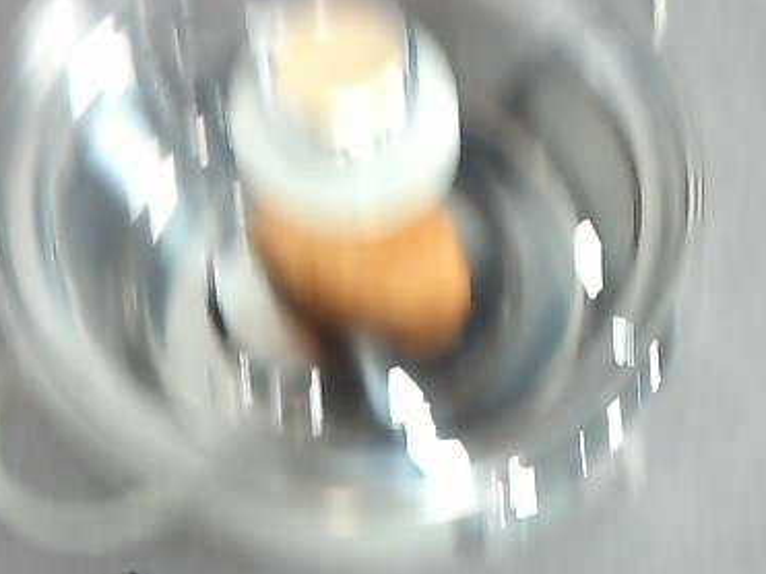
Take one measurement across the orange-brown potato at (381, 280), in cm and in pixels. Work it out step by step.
Actual size ≈ 8.5 cm
Opposite edges: (273, 280), (469, 280)
Size in the image = 469 − 273 = 196 px
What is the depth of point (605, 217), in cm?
38.7
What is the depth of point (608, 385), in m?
0.308
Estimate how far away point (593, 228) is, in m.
0.404
